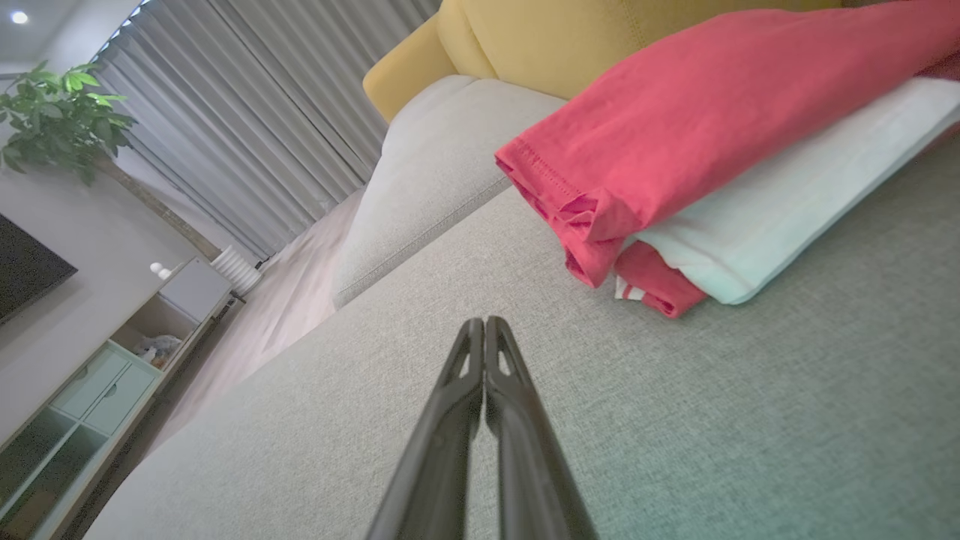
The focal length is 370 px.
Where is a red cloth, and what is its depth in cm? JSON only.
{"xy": [675, 295], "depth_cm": 16.2}
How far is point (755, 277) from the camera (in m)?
0.151
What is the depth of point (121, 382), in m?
1.821
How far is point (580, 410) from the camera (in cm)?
16.3
